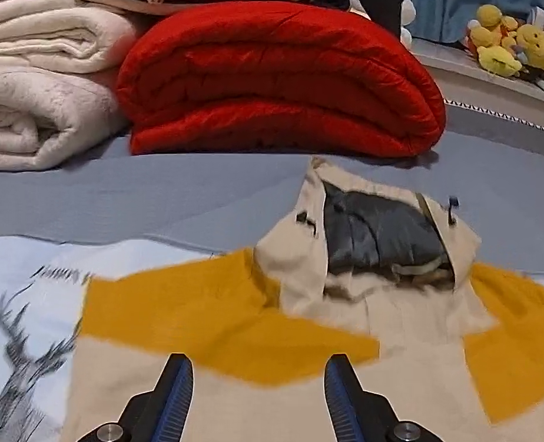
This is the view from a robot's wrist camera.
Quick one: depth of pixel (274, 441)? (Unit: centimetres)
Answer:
Maybe 22.5 cm.
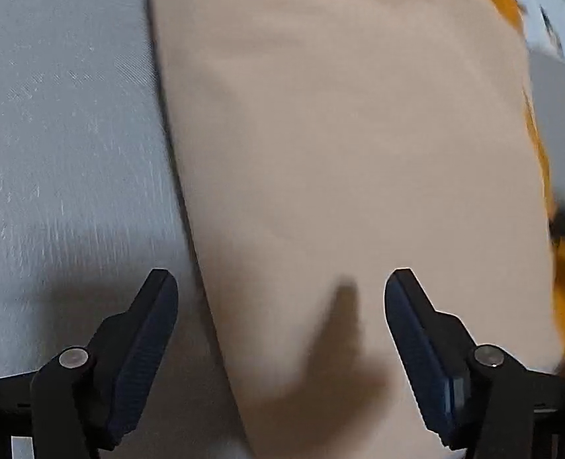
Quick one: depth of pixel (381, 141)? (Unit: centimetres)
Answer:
Maybe 17.6 cm.
